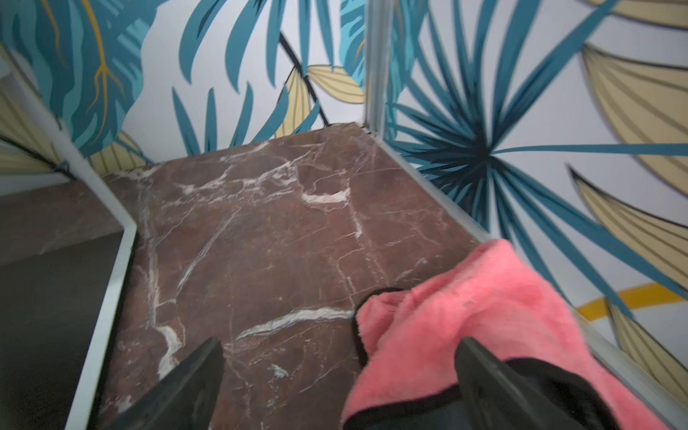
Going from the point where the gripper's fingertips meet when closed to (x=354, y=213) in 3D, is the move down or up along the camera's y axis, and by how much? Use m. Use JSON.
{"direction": "up", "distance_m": 0.048}

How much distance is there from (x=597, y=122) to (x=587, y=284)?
148 mm

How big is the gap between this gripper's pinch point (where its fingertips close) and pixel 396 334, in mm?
70

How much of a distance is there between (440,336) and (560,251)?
0.683ft

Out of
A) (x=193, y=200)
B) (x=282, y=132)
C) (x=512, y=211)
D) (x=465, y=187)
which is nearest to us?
(x=512, y=211)

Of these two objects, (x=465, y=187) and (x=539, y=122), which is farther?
(x=465, y=187)

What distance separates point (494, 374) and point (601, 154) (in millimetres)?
237

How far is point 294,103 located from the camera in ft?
1.522

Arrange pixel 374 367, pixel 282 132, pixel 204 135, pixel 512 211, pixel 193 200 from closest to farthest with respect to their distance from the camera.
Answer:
pixel 374 367
pixel 512 211
pixel 193 200
pixel 204 135
pixel 282 132

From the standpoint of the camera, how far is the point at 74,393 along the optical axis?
17.1 centimetres

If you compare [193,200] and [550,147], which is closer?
[550,147]

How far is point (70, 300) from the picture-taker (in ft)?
0.728

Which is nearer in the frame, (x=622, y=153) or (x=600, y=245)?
(x=622, y=153)

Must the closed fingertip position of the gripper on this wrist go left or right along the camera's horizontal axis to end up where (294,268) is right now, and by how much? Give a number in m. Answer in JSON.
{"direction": "left", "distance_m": 0.046}

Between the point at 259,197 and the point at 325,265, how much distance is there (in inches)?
5.60

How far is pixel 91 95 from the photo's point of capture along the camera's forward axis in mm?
348

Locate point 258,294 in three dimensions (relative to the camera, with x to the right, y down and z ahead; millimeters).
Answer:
(-75, 73, 229)

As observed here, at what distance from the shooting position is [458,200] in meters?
0.377

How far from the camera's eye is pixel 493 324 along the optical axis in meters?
0.144

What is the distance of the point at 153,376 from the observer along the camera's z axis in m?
0.184

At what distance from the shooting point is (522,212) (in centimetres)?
28.5

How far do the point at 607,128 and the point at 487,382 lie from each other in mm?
239

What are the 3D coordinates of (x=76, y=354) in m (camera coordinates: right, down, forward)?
(-0.206, 0.105, 0.190)

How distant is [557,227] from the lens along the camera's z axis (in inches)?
9.94

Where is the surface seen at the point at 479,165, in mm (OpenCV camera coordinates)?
(189, -58, 323)

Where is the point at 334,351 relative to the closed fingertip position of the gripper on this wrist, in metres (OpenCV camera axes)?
(-0.004, 0.053, 0.097)

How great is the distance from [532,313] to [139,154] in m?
0.551
